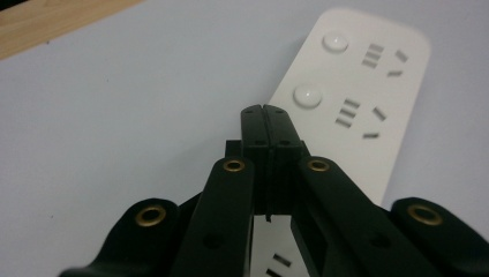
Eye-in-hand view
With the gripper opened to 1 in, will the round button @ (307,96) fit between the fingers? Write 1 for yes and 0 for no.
1
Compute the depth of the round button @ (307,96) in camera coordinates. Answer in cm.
13.4 cm.
